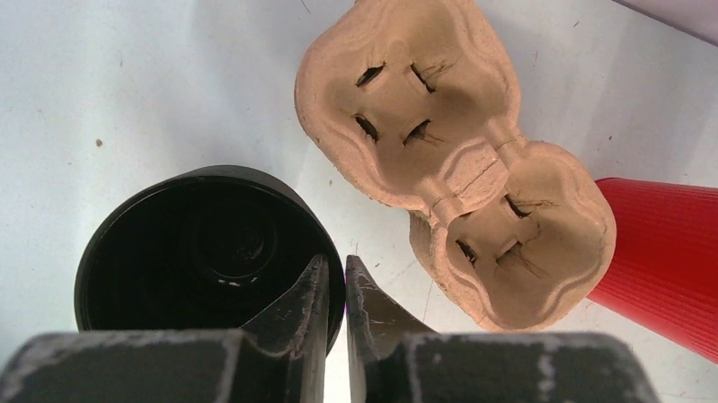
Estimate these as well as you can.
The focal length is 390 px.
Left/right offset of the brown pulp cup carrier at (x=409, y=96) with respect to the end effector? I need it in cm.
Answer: 4.4 centimeters right
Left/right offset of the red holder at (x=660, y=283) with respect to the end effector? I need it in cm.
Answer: 20.0 centimeters right
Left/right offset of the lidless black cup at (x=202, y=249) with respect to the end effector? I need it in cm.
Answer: 7.4 centimeters left
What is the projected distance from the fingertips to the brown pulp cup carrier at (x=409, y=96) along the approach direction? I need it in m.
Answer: Approximately 0.127 meters
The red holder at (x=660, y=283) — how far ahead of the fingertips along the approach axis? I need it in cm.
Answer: Approximately 3.7 centimeters
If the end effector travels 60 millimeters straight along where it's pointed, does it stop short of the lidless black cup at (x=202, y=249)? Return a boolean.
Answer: False
